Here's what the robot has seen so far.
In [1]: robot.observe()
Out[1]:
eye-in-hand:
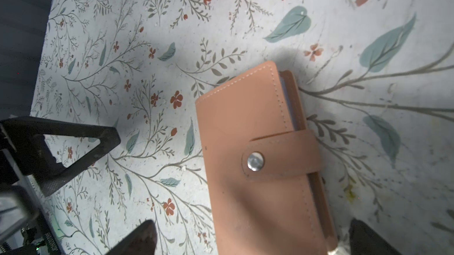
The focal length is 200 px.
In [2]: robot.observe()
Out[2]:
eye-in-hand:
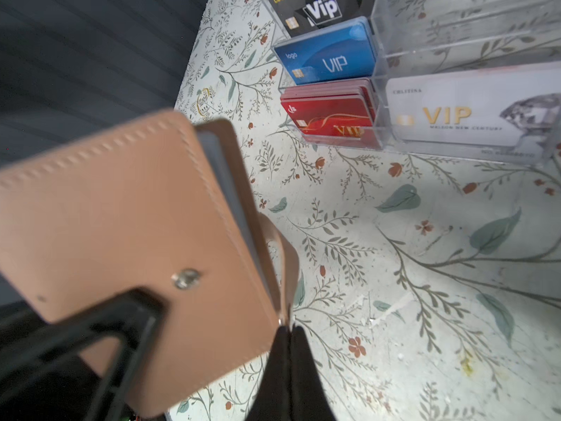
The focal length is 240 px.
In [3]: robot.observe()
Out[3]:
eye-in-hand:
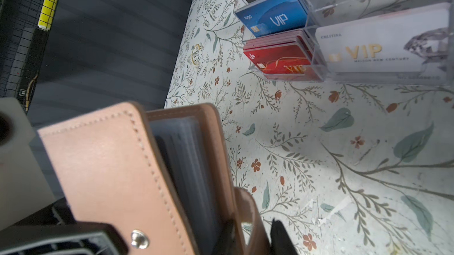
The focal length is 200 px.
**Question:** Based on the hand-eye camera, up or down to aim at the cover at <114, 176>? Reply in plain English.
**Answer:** In the wrist camera image, pointing straight at the cover at <114, 176> requires the gripper to move up.

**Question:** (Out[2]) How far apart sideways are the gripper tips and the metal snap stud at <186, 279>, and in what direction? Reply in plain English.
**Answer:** The left/right displacement of the metal snap stud at <186, 279> relative to the tool tip is 3.8 centimetres left.

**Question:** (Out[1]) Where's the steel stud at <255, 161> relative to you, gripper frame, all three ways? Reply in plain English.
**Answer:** For the jaws to reach the steel stud at <255, 161>, they need to travel 0.2 centimetres right, 1.9 centimetres up and 2.6 centimetres forward.

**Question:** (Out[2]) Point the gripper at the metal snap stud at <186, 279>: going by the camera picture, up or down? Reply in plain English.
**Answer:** Pointing the TCP at the metal snap stud at <186, 279> means moving it in the image up.

